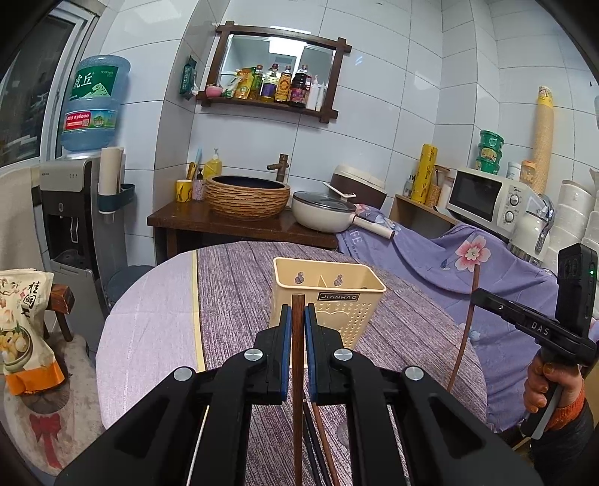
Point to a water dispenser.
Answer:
(71,224)

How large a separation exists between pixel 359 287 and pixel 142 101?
1038 millimetres

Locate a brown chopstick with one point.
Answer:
(298, 393)

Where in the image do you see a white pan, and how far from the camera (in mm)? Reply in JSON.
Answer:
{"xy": [322, 215], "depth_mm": 896}

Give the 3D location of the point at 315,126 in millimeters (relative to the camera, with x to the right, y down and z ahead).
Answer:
(91, -698, 1150)

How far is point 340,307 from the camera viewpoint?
278mm

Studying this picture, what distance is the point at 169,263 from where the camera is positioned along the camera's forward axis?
1.653 ft

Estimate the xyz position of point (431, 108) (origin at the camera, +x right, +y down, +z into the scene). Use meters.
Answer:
(0.889, -0.969, 1.138)

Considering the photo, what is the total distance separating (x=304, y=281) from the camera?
33.0 centimetres

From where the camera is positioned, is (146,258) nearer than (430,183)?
Yes

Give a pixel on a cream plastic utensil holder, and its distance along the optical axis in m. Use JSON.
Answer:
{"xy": [330, 295], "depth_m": 0.267}

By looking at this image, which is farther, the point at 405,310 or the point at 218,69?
the point at 218,69

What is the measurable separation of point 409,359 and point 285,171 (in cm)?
112.8

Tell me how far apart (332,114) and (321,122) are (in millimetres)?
83

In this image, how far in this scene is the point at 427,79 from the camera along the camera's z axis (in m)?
1.043

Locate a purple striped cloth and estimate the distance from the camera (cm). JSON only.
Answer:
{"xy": [232, 292], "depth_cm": 47.1}

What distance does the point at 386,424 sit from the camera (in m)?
0.043

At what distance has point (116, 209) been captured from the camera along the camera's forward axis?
625 millimetres

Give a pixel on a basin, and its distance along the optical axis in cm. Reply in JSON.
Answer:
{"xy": [247, 196], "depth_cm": 84.2}

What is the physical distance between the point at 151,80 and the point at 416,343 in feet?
4.086

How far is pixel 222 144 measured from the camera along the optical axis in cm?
112.2

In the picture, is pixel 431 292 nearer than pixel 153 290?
No

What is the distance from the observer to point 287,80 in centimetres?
94.6
